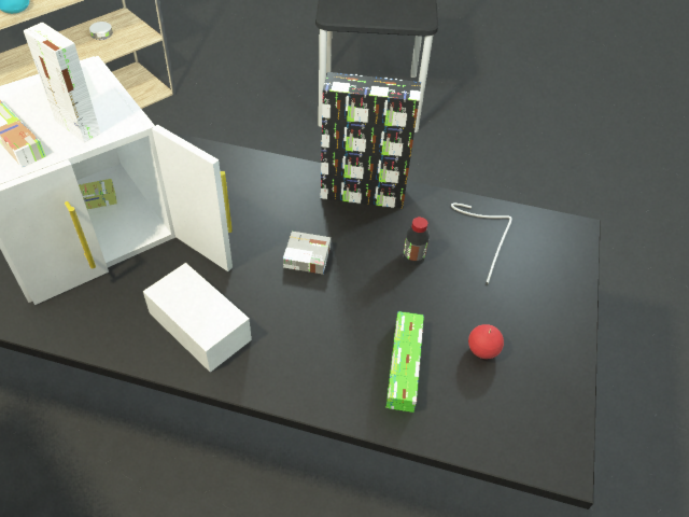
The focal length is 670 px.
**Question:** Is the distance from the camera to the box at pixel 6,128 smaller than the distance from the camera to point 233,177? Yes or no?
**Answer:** Yes

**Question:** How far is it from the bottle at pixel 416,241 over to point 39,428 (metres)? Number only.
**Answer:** 1.21

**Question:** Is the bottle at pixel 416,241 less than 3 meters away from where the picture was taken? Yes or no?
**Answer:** Yes

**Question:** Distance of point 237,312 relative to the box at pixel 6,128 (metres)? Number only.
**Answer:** 0.50

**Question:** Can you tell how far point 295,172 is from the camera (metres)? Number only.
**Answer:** 1.57

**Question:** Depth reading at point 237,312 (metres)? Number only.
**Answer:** 1.21

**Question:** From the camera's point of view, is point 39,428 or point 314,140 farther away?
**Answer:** point 314,140

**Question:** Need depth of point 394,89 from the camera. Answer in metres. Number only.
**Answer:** 1.30

